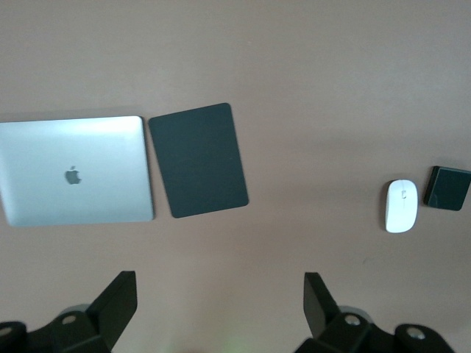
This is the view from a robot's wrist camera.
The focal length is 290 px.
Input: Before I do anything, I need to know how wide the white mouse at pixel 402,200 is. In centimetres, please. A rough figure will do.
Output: about 6 cm
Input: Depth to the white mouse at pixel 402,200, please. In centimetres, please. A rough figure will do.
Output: about 56 cm
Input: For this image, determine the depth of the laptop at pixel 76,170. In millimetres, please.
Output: about 561 mm
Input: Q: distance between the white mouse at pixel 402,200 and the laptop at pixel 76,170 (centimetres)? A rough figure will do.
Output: about 65 cm
